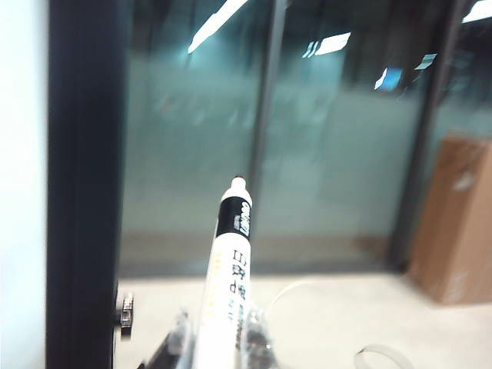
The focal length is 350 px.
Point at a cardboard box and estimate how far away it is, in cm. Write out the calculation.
Position in the image: (453, 223)
Endpoints: (449, 135), (449, 304)
Size in the image = 304 − 135 = 169 px
Real size ≈ 76.2 cm
Depth = focal length × real size ÷ size in the image = 350 × 76.2 ÷ 169 = 157.8 cm
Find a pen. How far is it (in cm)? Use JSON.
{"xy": [231, 254], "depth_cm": 11.3}
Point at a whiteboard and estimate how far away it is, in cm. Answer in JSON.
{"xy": [19, 193], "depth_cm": 17.0}
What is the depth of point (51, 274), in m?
0.18
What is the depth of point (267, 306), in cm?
176.4
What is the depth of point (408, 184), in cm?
181.0
